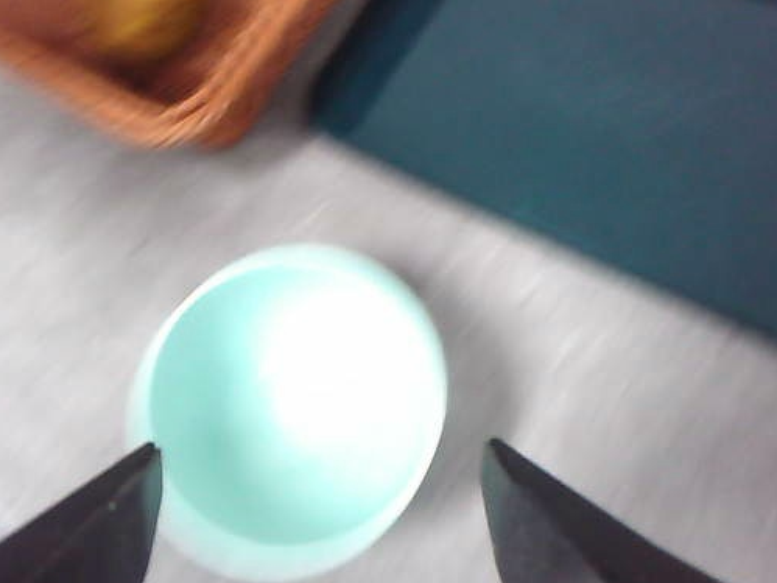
<question>Suppose I mirror this picture across its vertical axis. Would the tray at [589, 97] then appear on the left or right?</question>
<answer>left</answer>
<question>Which way should the basket at [218, 92] slide to reach the farther side edge of the photo, left or right?</question>
<answer>right</answer>
